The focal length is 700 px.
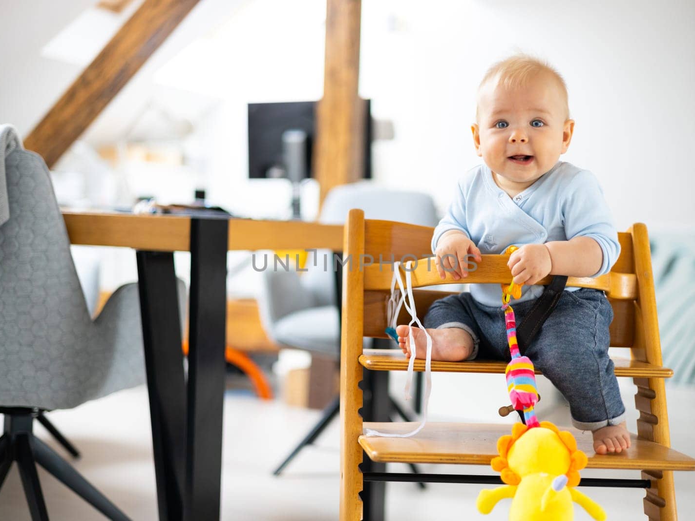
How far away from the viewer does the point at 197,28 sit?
4251 mm

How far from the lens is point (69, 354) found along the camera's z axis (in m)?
1.16

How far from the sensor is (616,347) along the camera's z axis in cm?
104

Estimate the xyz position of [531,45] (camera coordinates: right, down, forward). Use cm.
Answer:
(64, -75, 244)

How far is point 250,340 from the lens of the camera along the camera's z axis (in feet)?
9.45

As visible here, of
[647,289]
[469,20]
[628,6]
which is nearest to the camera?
[647,289]

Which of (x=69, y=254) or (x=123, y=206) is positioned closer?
(x=69, y=254)

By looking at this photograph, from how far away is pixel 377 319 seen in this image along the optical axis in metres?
1.05

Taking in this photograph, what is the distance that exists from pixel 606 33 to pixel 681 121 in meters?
0.41

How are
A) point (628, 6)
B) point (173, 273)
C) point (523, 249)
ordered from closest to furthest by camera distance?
1. point (523, 249)
2. point (173, 273)
3. point (628, 6)

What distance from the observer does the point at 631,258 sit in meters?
1.02

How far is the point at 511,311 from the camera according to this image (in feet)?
2.82

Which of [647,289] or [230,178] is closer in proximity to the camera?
[647,289]

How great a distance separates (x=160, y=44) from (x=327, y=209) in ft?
4.04

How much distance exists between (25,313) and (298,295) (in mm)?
1247

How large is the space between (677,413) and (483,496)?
6.65ft

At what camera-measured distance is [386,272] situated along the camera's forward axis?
3.29 feet

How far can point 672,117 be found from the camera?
242 centimetres

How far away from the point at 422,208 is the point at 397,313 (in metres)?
1.11

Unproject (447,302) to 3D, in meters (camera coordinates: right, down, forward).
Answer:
(0.15, 0.06, 1.02)

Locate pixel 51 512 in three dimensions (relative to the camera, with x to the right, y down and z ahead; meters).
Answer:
(-0.62, 0.53, 1.48)

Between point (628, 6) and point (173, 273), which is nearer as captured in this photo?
point (173, 273)

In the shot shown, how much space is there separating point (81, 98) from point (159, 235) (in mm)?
1902
